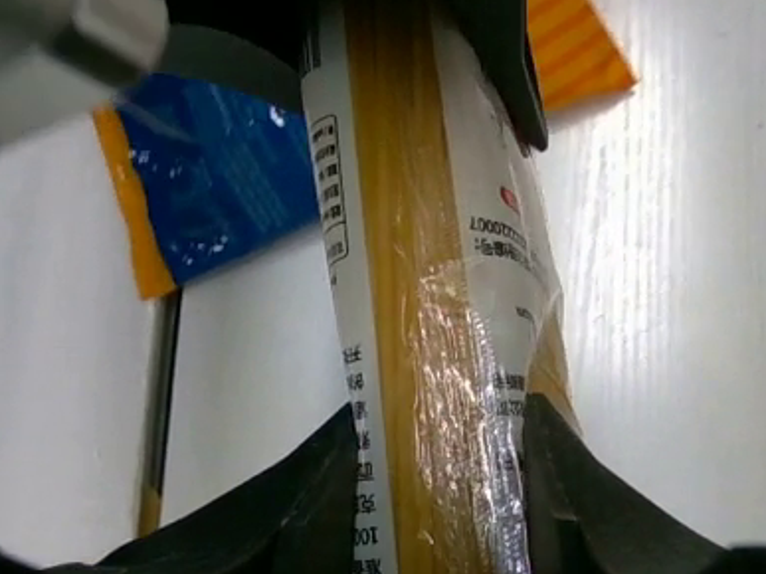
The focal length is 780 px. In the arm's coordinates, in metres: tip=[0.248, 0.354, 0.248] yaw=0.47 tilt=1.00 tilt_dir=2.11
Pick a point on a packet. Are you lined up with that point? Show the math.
Packet: pixel (428, 297)
Going straight down, the gripper lands at: (452, 410)
Gap right in the image ≈ -0.001 m
Gap up in the image ≈ 0.018 m
Image right, in the arm's axes = (cos(yaw), sin(yaw)) = (cos(0.47), sin(0.47)) = (0.892, 0.453)
Image up, in the arm's axes = (-sin(yaw), cos(yaw)) = (-0.453, 0.892)
Move = gap right · image right + gap up · image up = -0.001 · (0.892, 0.453) + 0.018 · (-0.453, 0.892) = (-0.009, 0.016) m
Target = tip + move = (0.248, 0.354) + (-0.009, 0.016) = (0.239, 0.370) m
Length of the move = √((-0.009)² + 0.016²) = 0.018 m
Lined up (within 0.02 m)? 0.018 < 0.02, so yes
